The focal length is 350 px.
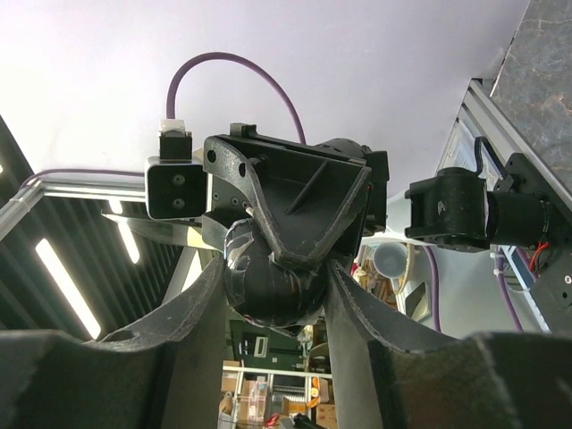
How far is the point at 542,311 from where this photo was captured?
1.272 ft

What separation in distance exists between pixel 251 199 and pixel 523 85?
474mm

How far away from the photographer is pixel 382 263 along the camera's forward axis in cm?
81.5

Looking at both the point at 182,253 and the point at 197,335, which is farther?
the point at 182,253

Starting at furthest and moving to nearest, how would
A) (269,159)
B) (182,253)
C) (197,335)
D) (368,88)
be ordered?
(182,253) → (368,88) → (269,159) → (197,335)

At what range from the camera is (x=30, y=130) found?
28.44 inches

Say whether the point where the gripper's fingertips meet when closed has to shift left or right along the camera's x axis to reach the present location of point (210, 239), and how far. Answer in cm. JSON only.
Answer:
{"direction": "left", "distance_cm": 4.7}

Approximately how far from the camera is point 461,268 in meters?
0.598

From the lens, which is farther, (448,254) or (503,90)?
(448,254)

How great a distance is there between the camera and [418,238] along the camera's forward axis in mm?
402

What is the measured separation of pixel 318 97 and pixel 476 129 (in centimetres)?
27.6

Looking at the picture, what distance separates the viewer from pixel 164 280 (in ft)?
13.803

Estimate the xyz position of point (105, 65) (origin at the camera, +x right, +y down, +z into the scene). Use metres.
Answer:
(-0.322, -0.268, 0.620)

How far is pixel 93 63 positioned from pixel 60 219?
2.534 metres

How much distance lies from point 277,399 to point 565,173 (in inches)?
154.00

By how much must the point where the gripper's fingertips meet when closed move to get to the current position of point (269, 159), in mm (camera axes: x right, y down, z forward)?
(-6, -52, 46)

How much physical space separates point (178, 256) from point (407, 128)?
4157 millimetres

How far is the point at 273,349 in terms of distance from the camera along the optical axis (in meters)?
4.064

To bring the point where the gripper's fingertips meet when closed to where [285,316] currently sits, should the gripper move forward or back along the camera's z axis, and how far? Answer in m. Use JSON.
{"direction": "back", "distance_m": 0.028}

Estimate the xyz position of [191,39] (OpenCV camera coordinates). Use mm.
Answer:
(-157, -296, 586)

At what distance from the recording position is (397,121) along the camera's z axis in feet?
2.205

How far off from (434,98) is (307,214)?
0.590m

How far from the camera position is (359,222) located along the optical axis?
19.7 centimetres

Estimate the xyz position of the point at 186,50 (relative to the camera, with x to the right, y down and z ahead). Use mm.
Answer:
(-169, -284, 599)

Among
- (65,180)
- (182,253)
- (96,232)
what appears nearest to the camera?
(65,180)

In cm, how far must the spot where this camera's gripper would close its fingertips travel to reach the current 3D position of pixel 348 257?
6.1

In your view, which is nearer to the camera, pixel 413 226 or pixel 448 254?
pixel 413 226
